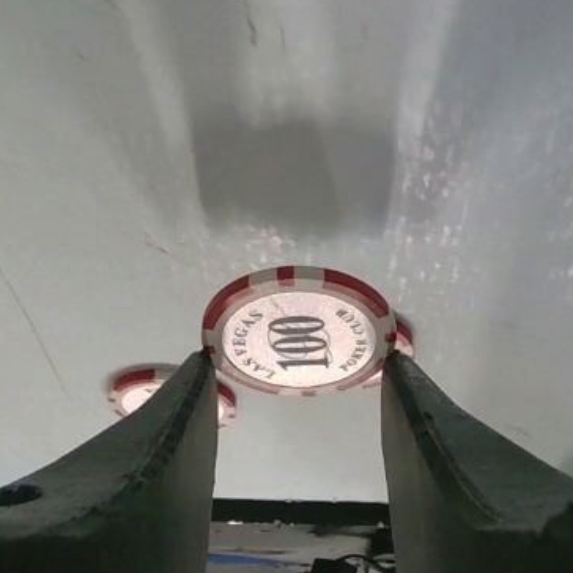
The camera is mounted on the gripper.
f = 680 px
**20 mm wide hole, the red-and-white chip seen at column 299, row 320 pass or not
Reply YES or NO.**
NO.

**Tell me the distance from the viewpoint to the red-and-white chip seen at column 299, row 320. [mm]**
133

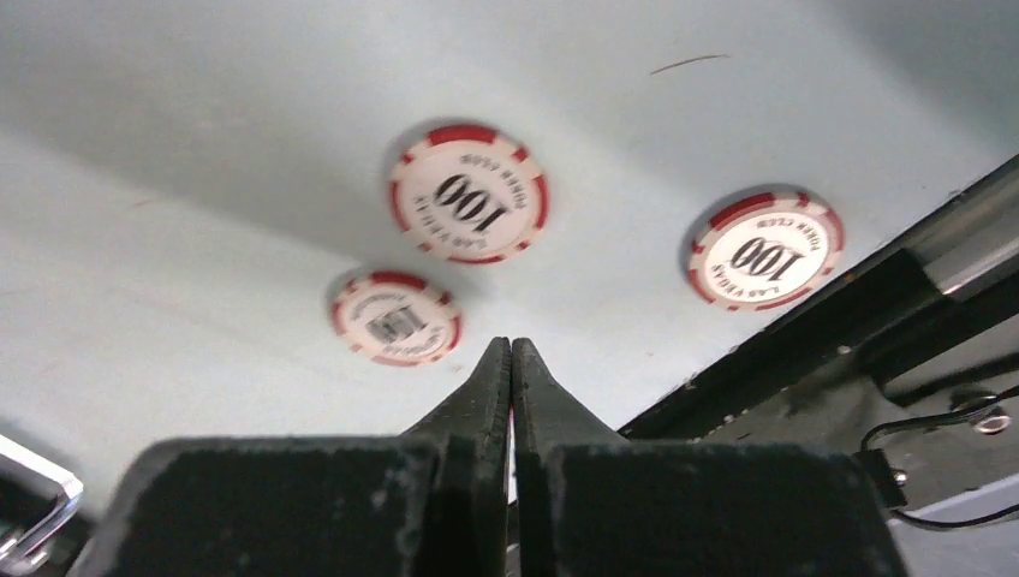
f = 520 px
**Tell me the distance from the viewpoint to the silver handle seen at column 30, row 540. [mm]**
233

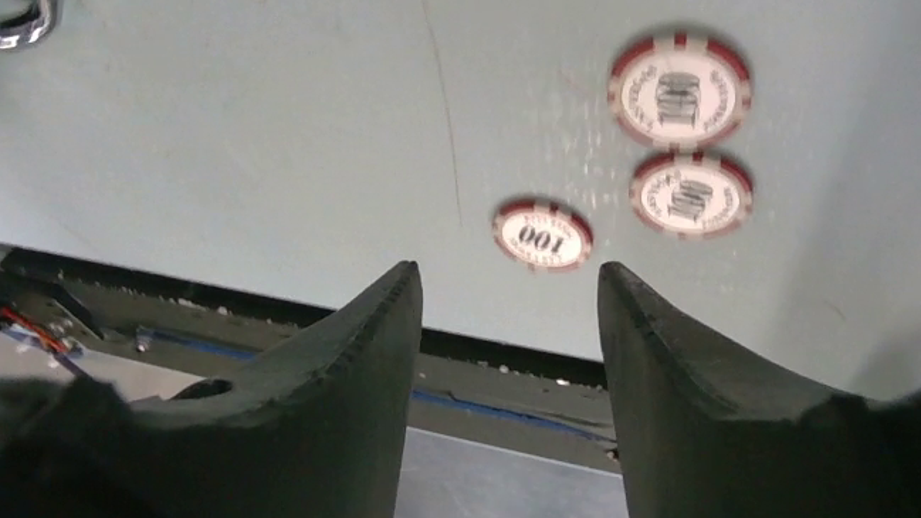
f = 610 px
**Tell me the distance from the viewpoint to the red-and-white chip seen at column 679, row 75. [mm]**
169

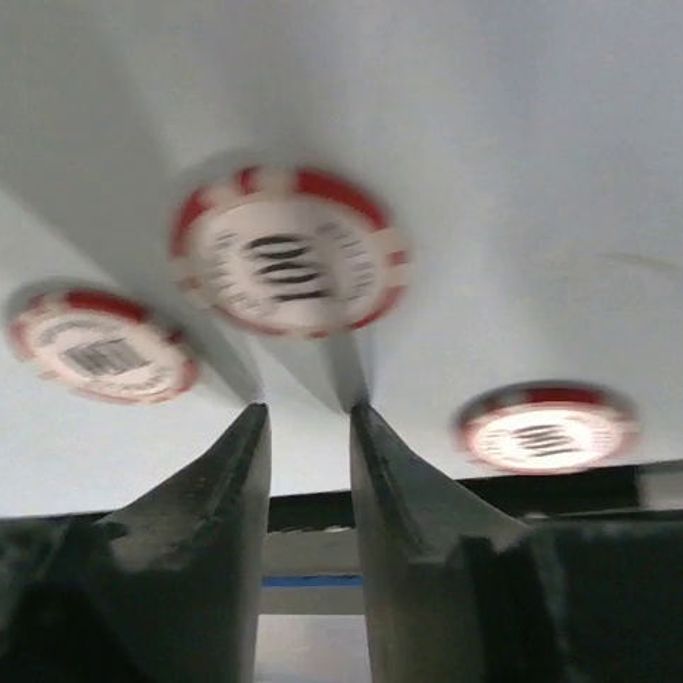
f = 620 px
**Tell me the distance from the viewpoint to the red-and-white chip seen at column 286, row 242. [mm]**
101

